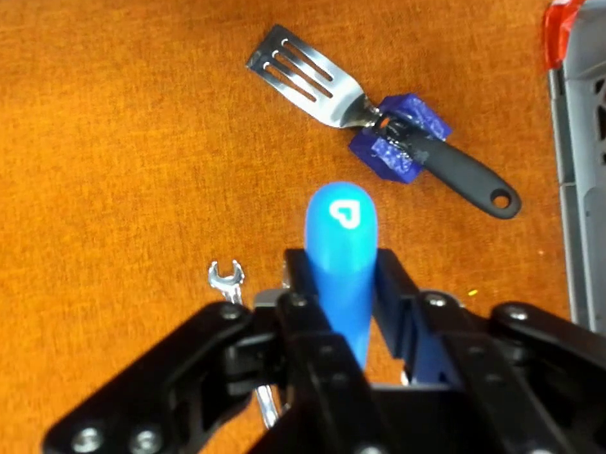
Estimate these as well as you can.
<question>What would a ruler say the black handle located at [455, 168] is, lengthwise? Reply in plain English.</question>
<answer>Best guess, 0.089 meters.</answer>
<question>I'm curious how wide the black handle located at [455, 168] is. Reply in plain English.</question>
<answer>I'd say 0.025 meters.</answer>
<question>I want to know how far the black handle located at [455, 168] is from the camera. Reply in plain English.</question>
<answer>Approximately 0.323 meters.</answer>
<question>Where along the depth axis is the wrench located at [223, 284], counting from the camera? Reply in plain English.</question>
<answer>0.385 meters from the camera.</answer>
